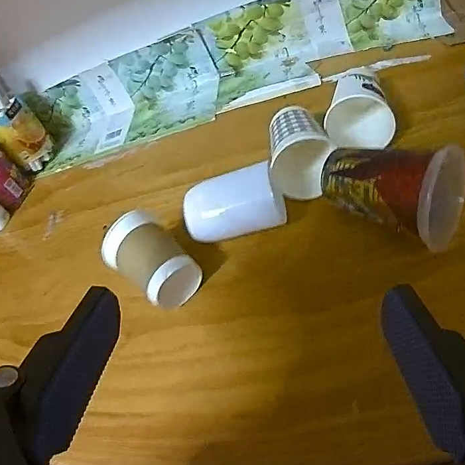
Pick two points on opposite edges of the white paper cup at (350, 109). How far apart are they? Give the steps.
Real size ≈ 6.5 cm
Edges: (328, 109), (392, 110)
Size in the image = √((392 − 328)² + (110 − 109)²) = 64 px
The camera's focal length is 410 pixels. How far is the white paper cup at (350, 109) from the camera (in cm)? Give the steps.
Distance = focal length × real size ÷ size in the image = 410 × 6.5 ÷ 64 = 41.6 cm
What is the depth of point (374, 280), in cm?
33.0
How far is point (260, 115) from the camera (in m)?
0.54
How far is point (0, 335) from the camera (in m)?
0.43
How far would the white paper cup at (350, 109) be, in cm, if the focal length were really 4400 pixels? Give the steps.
Distance = focal length × real size ÷ size in the image = 4400 × 6.5 ÷ 64 = 446.9 cm
